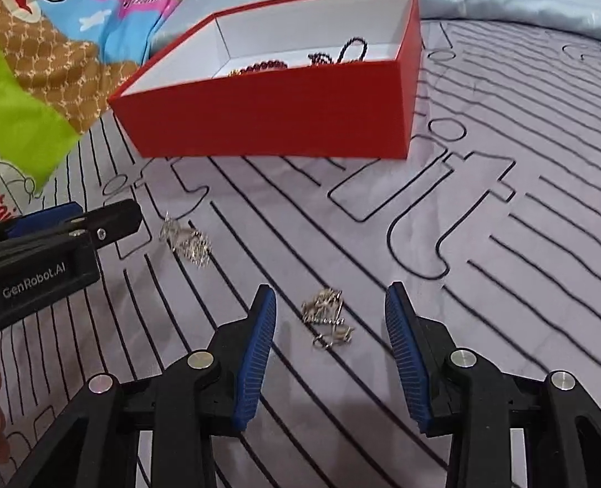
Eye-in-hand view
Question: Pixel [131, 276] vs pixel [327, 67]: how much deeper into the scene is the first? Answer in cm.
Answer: roughly 4.3 centimetres

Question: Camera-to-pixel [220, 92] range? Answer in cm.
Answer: roughly 19.0 centimetres

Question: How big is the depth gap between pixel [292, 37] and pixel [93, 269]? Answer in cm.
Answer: roughly 20.9 centimetres

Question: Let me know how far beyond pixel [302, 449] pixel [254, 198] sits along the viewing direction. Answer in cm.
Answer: roughly 8.6 centimetres

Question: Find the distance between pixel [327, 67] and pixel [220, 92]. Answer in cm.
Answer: roughly 7.1 centimetres

